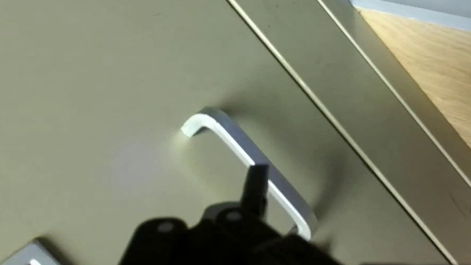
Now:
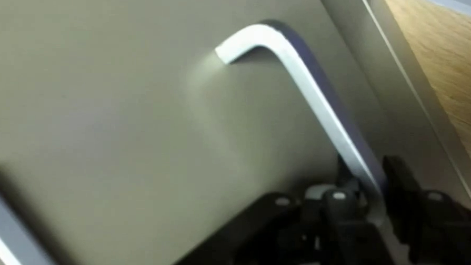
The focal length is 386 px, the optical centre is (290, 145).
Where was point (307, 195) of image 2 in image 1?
moved
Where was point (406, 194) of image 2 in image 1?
on the gripper
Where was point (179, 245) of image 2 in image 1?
out of view
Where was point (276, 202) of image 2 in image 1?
on the gripper
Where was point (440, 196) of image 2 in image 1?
on the gripper
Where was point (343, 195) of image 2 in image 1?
on the gripper
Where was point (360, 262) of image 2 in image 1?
on the gripper
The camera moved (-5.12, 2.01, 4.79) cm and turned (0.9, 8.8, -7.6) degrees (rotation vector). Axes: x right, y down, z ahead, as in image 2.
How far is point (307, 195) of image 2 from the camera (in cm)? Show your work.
Same point in image 1: it moved, so can't triangulate
Depth ~ 15.9 cm
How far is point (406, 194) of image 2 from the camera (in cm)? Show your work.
Same point in image 1: it moves with the camera, so can't triangulate
Depth ~ 14.0 cm
